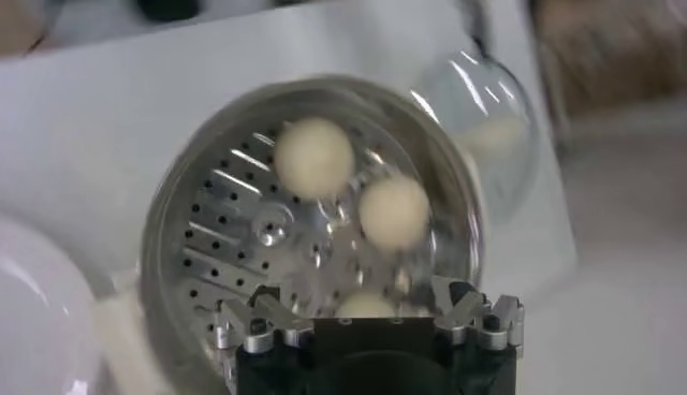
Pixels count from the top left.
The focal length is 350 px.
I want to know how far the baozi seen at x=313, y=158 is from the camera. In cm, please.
Somewhere near 30.5 centimetres.

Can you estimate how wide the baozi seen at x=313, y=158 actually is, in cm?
Approximately 7.3 centimetres.

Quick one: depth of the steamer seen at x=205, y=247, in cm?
That's 31.2 centimetres.

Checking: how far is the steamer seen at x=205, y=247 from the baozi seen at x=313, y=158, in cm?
About 12.4 centimetres, straight-line.

